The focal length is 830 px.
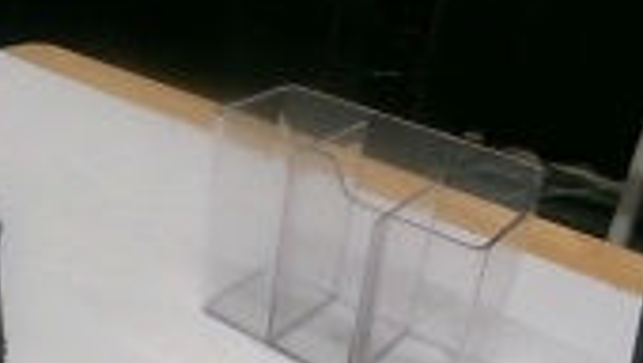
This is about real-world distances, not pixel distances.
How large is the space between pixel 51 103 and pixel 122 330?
0.297 m

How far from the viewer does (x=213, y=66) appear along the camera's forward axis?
1711 millimetres

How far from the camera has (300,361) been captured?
36.2 cm

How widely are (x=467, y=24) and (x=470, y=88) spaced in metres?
0.215

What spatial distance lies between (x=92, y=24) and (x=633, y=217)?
113.2 cm

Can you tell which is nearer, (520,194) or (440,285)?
(440,285)

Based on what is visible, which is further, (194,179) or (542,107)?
(542,107)

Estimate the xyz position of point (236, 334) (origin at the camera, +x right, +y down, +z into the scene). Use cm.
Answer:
(-4.0, 7.1, 37.8)

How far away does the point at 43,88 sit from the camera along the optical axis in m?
0.634

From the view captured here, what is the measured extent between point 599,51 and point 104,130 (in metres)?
1.485

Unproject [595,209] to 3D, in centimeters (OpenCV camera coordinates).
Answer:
(63.8, 6.9, 201.0)

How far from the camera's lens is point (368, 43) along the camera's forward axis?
67.57 inches

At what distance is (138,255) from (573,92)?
1.617 metres

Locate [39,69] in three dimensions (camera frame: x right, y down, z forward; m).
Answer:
(-0.238, -0.094, 0.676)

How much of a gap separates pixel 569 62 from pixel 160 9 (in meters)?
0.905

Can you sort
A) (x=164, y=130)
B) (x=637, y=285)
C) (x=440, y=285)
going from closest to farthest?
(x=440, y=285)
(x=637, y=285)
(x=164, y=130)

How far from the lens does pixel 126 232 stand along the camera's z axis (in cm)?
44.8

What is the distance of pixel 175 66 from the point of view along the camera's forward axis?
1.638 meters

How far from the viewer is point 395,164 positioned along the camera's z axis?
0.371 meters

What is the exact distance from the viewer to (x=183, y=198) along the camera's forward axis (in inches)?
19.57

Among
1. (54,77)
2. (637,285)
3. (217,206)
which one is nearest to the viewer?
(217,206)

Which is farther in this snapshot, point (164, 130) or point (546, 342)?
point (164, 130)

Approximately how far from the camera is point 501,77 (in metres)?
1.930
